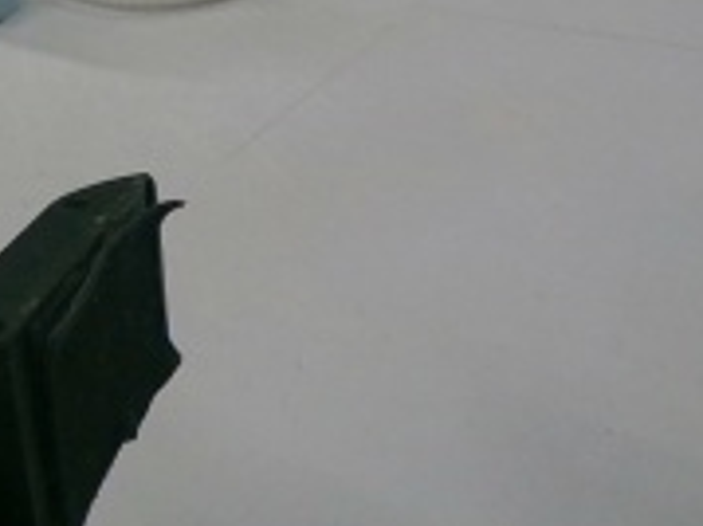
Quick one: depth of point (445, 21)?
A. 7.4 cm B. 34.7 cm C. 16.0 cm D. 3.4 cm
B
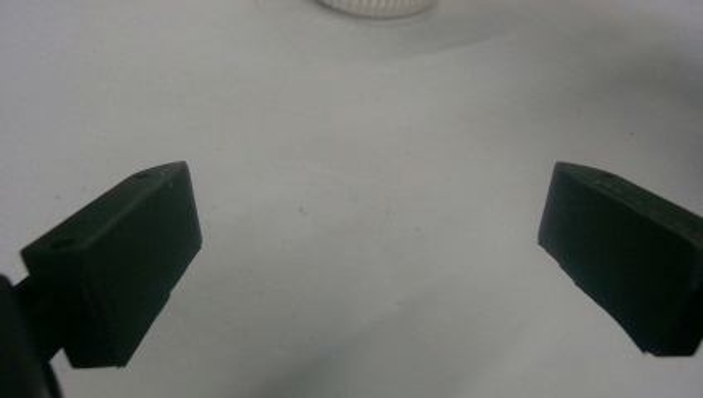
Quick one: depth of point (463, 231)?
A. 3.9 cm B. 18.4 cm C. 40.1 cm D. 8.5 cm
B
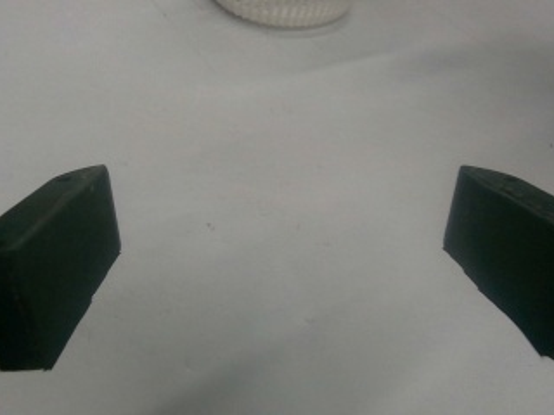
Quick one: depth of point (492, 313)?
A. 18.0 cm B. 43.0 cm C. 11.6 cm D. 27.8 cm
A
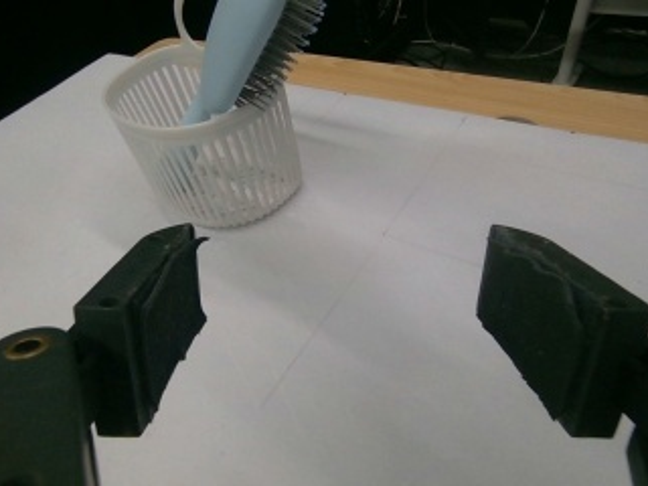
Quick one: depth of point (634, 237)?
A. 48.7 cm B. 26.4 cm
B
